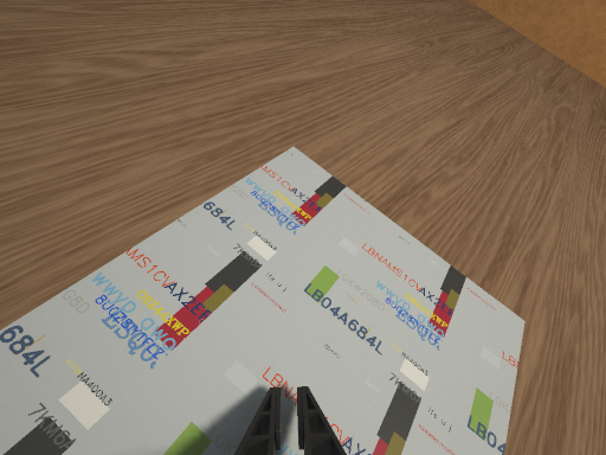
Question: Let me know the depth of the surface at column 418, row 277. No need to be exact. Write numbers in words.
Answer: twenty-four centimetres

Question: Let me know the depth of the surface at column 464, row 403. No need to be exact. Write numbers in words.
Answer: nineteen centimetres

Question: Let me know the depth of the surface at column 135, row 301. No need to be exact. Write numbers in words.
Answer: sixteen centimetres

Question: Let me know the depth of the surface at column 191, row 299. No need to be exact. Write numbers in words.
Answer: seventeen centimetres

Question: Let me know the depth of the surface at column 502, row 175. No need to be exact. Write numbers in words.
Answer: thirty-eight centimetres

